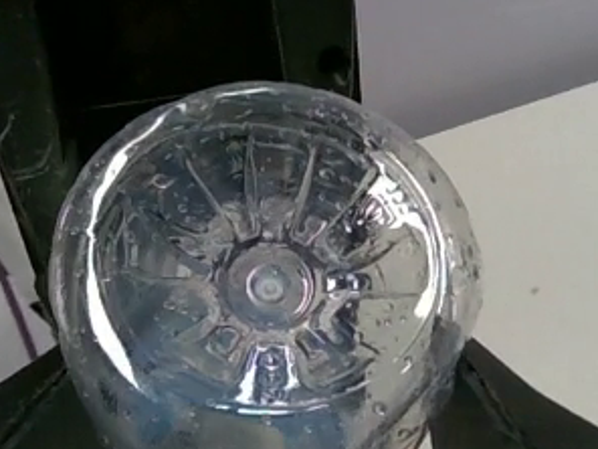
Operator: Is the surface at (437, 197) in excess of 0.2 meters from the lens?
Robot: No
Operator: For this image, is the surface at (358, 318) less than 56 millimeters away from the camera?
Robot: No
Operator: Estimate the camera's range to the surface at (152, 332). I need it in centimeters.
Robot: 10.3 centimeters
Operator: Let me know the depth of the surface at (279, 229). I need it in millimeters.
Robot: 114 millimeters
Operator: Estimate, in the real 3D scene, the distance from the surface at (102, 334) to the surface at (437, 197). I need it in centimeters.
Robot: 5.1 centimeters
